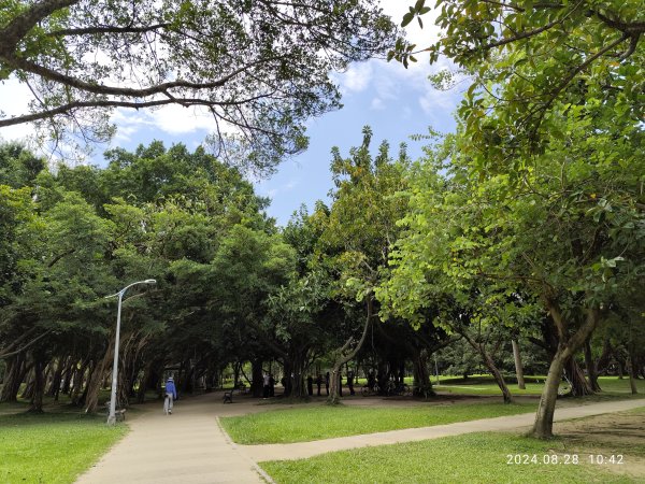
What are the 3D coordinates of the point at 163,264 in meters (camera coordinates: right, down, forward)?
(-6.70, 0.93, 20.62)

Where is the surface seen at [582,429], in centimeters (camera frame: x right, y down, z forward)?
(668, 482, 1255)

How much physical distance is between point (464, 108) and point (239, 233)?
15.9 m

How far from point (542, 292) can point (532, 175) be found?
323 centimetres

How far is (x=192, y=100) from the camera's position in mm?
7484

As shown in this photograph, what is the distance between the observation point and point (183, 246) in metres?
21.2

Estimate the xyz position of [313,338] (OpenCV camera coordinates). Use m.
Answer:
(-0.46, 4.80, 24.34)

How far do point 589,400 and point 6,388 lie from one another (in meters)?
33.0

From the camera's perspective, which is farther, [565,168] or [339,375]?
[339,375]

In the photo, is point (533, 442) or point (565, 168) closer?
point (565, 168)

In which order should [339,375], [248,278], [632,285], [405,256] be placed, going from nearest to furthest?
[632,285]
[405,256]
[248,278]
[339,375]

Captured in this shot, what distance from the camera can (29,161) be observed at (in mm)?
25312

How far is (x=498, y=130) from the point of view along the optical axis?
178 inches

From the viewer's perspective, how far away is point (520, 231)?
905 centimetres

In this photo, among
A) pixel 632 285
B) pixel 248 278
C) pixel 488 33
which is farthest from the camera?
pixel 248 278

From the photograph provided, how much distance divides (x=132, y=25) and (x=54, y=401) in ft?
104

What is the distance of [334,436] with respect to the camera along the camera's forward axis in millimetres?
11820

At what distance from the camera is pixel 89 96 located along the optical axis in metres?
8.55

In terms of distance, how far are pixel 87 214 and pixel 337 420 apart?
11.5 m

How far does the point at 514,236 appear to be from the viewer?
929 centimetres

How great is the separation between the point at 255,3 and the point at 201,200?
18141 millimetres

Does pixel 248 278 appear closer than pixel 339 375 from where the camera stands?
Yes

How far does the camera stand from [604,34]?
405cm
